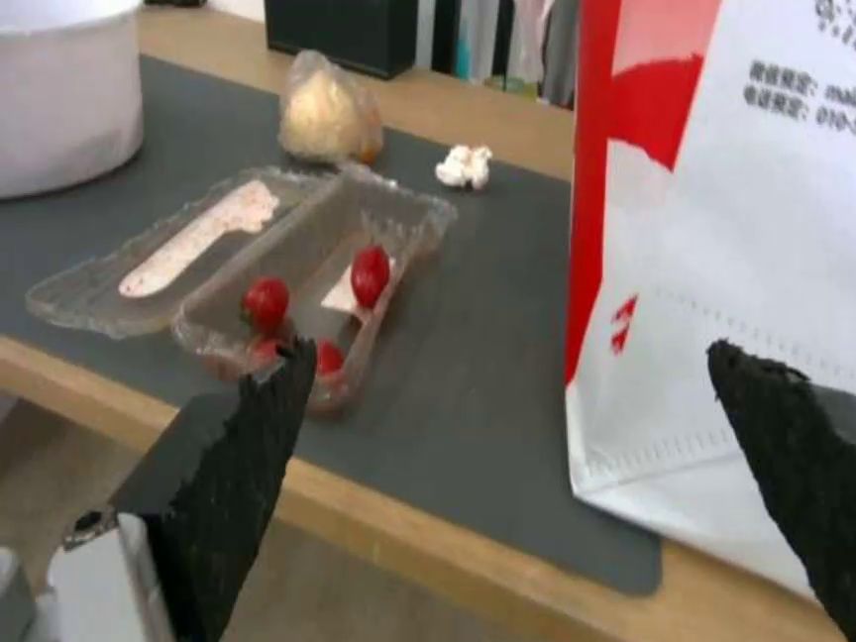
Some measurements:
Query: Estimate the tan wrapped ball at pixel (327,115)'s real width, not how big it looks in the image.
Result: 9.4 cm.
Query: Which is closer to where the photo was taken from, the tray at pixel (297,268) or the bag at pixel (794,219)?
Result: The bag.
Query: Quick question, how long is the small white tissue wad at pixel (464,164)?
Result: 5.4 cm.
Query: I need to know which is nearer the camera, the tan wrapped ball at pixel (327,115) or the dark mat at pixel (476,327).
Result: The dark mat.
Query: Looking at this photo, is the white bowl at pixel (64,90) or the small white tissue wad at pixel (464,164) farther from where the picture was taken?
Result: The small white tissue wad.
